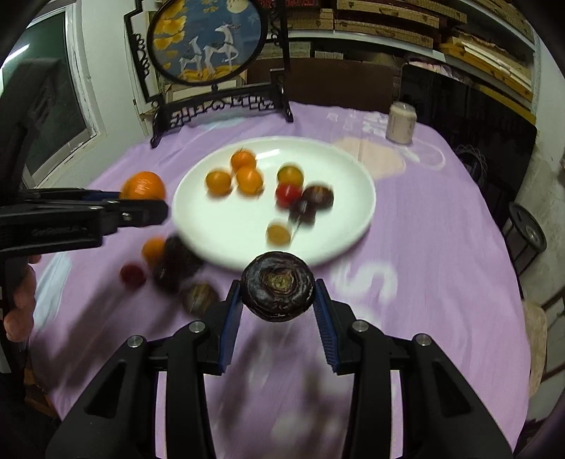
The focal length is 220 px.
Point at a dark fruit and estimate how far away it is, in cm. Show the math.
Location: (277, 282)
Opposite edges: (241, 286), (313, 286)
Apparent size = 313 − 241 = 72 px
Physical size ≈ 3.8 cm
Depth = focal length × physical size ÷ apparent size = 220 × 3.8 ÷ 72 = 11.6 cm
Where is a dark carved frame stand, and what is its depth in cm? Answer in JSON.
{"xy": [261, 96], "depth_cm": 51.2}
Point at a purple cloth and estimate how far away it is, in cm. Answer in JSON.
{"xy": [430, 268], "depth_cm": 19.6}
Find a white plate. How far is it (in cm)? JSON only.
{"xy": [224, 230], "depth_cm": 25.1}
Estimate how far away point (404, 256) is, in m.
0.212
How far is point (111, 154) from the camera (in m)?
1.023
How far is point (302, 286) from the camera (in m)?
0.110
